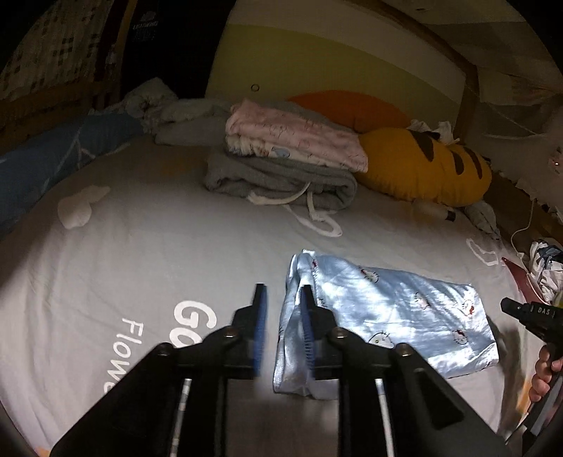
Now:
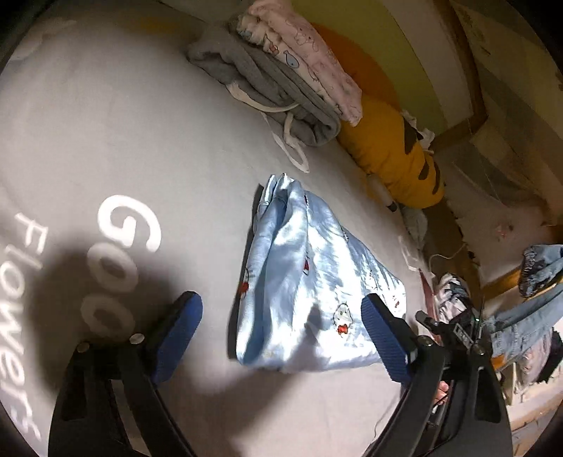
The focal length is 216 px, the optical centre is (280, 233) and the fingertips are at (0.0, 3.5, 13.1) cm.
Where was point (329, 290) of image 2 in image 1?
[356, 326]
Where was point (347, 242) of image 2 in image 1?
[375, 280]
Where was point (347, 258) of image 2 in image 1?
[375, 294]
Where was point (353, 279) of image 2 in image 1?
[387, 309]
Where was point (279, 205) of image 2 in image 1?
[297, 276]
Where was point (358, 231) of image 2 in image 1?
[407, 260]
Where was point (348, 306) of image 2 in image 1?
[387, 333]
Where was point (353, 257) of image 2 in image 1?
[383, 290]
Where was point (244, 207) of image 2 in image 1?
[278, 286]
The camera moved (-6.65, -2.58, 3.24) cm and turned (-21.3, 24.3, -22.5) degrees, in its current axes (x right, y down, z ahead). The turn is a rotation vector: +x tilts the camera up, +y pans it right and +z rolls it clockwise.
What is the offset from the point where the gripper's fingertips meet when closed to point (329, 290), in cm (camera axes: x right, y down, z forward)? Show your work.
Same point in image 1: (356, 326)
Lens distortion: large, but it has little effect on this depth
With the camera's turn undone = (356, 326) rotated by (21.3, -24.3, 22.5) degrees = (239, 242)
Shift in x = 239 - 329 = -90 px
Pixels from centre = 239 - 280 = -41 px
Depth = (focal length * move right - pixels from centre * move ahead) / shift = (216 * (-6.65) - (-41) * 3.24) / (-90) = (-1436.4 - (-132.84)) / (-90) = -1303.56 / (-90) = 14.5 cm
Right of the camera ≈ 3.4 cm
Down from the camera ≈ 4.0 cm
Offset = (right, down, depth) - fingertips = (3.4, 4.0, 14.5) - (0.0, 3.5, 13.1) = (3.4, 0.5, 1.4) cm
Between the fingers? maybe
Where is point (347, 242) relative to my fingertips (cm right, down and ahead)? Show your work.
Same point in image 1: (375, 280)
Lens distortion: small
With the camera's turn undone = (375, 280) rotated by (21.3, -24.3, 22.5) degrees = (271, 212)
Shift in x = 271 - 347 = -76 px
Pixels from centre = 271 - 280 = -9 px
Depth = (focal length * move right - pixels from centre * move ahead) / shift = (216 * (-6.65) - (-9) * 3.24) / (-76) = (-1436.4 - (-29.16)) / (-76) = -1407.24 / (-76) = 18.5 cm
Right of the camera ≈ 6.0 cm
Down from the camera ≈ 0.8 cm
Offset = (right, down, depth) - fingertips = (6.0, 0.8, 18.5) - (0.0, 3.5, 13.1) = (6.0, -2.7, 5.4) cm
Between the fingers? no
